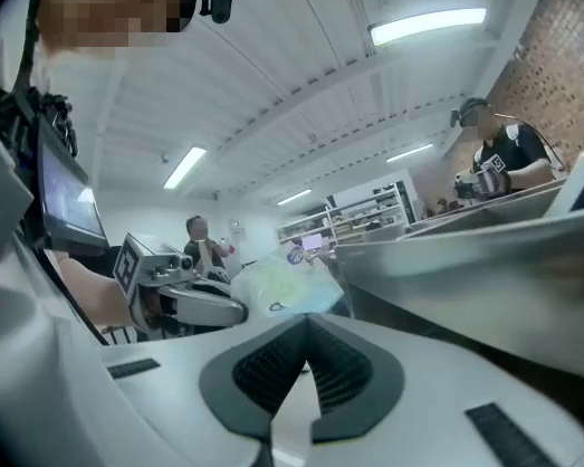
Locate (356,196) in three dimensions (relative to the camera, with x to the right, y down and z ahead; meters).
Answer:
(1.530, -0.892, 3.758)

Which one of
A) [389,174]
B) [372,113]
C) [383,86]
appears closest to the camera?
[383,86]

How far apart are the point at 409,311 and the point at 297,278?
125mm

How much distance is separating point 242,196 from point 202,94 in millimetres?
2807

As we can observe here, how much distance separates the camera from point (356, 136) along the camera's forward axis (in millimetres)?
2605

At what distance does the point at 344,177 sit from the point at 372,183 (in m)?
0.695

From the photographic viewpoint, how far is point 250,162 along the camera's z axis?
3028 mm

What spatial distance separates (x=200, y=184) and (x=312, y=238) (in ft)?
9.086

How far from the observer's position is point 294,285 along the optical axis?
17.2 centimetres

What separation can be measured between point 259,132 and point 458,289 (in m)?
2.553

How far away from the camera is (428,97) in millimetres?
1656

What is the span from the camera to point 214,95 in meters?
1.459

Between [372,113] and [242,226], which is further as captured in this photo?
[242,226]

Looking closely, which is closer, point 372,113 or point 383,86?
point 383,86

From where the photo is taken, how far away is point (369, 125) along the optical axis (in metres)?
2.428

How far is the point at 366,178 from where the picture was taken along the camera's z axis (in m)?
3.616

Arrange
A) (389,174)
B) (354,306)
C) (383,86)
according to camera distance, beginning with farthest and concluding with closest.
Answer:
(389,174), (383,86), (354,306)

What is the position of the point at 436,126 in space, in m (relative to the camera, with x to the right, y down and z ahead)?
(2.845, -2.163, 2.317)

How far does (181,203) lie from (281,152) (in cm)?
230.7

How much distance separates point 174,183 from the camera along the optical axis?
7.680 ft

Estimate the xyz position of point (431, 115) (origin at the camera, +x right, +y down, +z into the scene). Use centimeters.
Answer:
(239.4, -208.3, 198.5)

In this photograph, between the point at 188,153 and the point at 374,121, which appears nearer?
the point at 188,153

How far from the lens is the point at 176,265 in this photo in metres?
0.206
